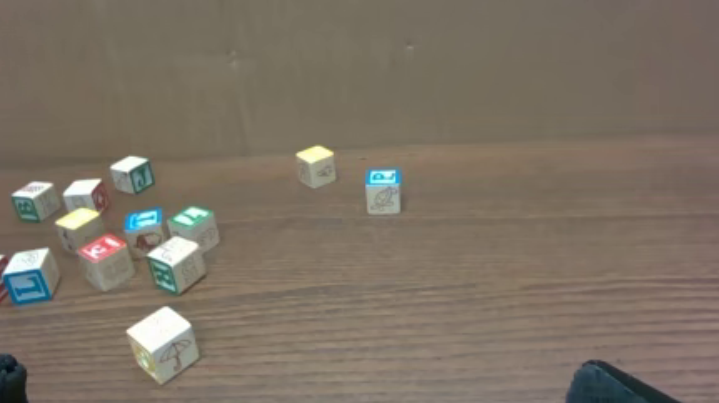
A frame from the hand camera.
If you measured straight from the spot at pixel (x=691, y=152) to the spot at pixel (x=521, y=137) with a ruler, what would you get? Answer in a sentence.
The 3D distance between the spot at pixel (x=691, y=152) and the spot at pixel (x=521, y=137) comes to 160mm.

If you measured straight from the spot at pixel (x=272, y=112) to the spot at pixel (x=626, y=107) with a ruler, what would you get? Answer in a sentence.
The 3D distance between the spot at pixel (x=272, y=112) and the spot at pixel (x=626, y=107) comes to 385mm.

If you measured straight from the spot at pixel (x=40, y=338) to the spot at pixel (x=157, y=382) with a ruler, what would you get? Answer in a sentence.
The 3D distance between the spot at pixel (x=40, y=338) and the spot at pixel (x=157, y=382) comes to 113mm.

